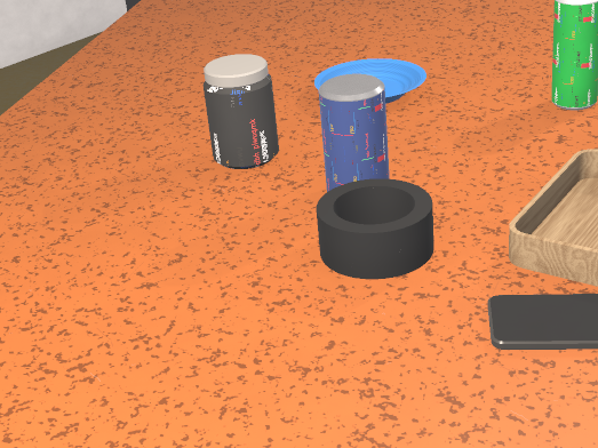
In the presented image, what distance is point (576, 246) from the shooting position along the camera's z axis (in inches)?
35.11

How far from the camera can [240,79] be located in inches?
43.70

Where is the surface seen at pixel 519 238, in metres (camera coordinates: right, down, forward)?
(0.195, 0.013, 0.919)

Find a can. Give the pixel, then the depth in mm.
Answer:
(576, 48), 1186 mm

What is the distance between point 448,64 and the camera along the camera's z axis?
1396 millimetres

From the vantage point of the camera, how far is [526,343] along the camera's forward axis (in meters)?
0.821

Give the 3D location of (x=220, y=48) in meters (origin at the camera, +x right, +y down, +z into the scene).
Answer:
(-0.118, -0.263, 1.541)

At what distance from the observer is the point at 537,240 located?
2.980ft

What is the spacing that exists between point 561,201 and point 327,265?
0.819ft

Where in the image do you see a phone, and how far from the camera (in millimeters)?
[583,321], 838 millimeters

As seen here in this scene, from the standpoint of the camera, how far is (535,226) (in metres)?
0.982

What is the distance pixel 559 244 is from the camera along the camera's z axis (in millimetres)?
898

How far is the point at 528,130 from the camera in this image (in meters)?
1.187

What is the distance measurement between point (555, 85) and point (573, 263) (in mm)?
389
